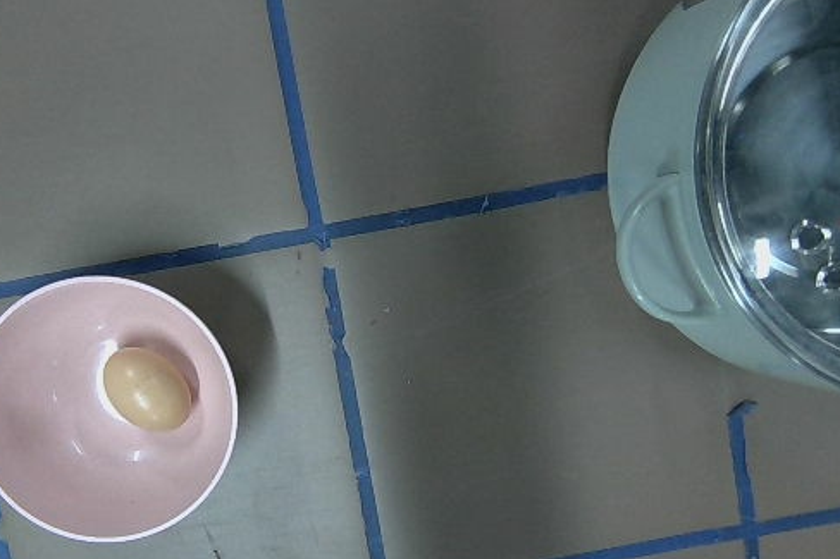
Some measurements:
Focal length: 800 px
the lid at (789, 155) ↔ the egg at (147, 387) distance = 15.3 inches
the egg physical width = 2.2 inches
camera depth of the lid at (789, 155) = 17.7 inches
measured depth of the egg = 18.3 inches
